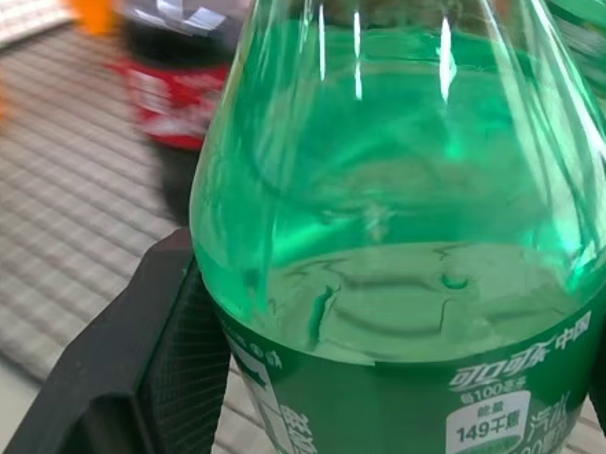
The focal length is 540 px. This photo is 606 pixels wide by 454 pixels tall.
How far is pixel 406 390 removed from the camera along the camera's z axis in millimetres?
61

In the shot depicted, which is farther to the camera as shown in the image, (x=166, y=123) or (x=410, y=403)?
(x=166, y=123)

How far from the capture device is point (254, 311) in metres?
0.065

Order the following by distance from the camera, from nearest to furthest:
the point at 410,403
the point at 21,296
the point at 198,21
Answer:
the point at 410,403
the point at 198,21
the point at 21,296

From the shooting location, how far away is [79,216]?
11.62 inches

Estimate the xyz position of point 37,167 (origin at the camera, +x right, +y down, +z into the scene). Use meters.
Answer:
(-0.154, -0.035, 0.327)

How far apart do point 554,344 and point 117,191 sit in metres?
0.283

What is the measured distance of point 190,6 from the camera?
19.3 cm

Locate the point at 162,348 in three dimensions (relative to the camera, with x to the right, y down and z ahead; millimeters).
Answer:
(-16, 14, 64)

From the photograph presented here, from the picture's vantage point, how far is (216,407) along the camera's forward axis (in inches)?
3.13

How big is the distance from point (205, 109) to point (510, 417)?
168 mm

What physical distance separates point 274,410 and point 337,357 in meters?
0.018

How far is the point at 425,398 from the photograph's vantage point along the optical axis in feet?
0.201

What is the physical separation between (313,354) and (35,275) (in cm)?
24.1

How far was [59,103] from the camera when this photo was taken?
37.7 centimetres

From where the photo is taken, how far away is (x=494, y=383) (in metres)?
0.061

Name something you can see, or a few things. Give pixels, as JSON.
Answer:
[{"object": "bottle", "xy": [407, 223]}]

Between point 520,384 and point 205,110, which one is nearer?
point 520,384
